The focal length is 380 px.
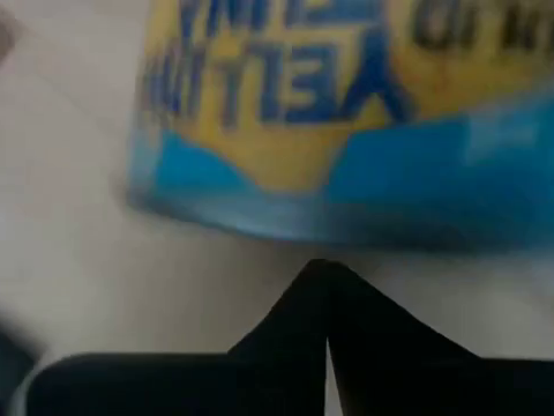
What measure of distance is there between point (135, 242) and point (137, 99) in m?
0.042

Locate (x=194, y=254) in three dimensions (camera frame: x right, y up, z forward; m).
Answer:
(-0.024, -0.014, 0.111)

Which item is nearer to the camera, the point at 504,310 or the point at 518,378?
the point at 518,378

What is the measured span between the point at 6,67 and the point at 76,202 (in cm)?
4.6

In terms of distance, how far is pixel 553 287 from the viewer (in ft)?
0.347

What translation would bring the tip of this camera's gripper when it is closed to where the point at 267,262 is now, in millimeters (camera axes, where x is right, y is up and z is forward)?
(-18, 3, 2)

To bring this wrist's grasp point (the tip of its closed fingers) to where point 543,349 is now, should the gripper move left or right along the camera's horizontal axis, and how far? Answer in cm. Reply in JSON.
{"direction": "right", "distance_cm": 6.3}

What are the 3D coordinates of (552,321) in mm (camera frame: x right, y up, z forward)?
(81, -34, 106)

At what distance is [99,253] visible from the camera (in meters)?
0.113

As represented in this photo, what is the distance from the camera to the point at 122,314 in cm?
11.2

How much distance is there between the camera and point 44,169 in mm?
113

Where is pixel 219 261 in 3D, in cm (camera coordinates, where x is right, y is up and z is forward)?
(-1.7, -1.6, 11.1)

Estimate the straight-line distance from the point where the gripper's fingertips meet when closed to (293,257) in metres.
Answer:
0.012

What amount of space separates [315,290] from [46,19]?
0.112m

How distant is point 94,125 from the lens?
11.3cm

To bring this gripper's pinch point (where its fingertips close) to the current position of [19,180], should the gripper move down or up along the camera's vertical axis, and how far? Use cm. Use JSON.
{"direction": "up", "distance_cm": 2.7}

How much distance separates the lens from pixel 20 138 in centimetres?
11.4

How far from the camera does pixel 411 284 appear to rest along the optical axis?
0.355 feet

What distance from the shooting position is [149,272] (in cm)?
11.2

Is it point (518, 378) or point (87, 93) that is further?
point (87, 93)

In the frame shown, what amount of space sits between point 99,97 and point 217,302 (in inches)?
2.76

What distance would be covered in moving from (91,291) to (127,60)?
0.228ft

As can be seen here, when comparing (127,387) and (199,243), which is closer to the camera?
(127,387)

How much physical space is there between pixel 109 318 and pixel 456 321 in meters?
0.103

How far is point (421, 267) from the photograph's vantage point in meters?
0.108
